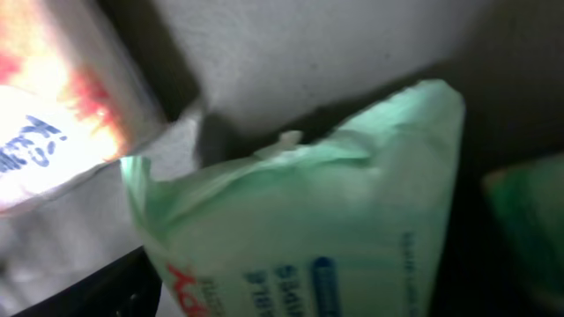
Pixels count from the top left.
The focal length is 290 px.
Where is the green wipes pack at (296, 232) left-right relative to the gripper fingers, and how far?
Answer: 0.3 cm right
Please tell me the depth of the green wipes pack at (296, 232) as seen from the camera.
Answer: about 5.6 cm
